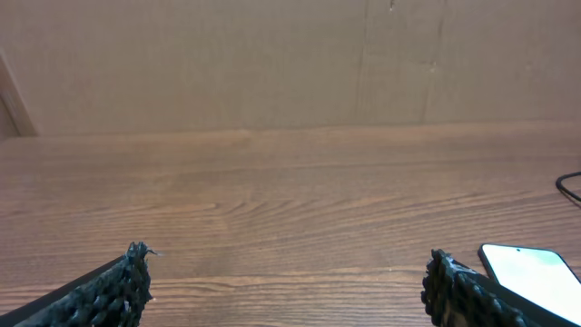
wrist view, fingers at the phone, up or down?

Down

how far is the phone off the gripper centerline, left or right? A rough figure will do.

Right 9 inches

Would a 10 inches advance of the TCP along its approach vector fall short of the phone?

No

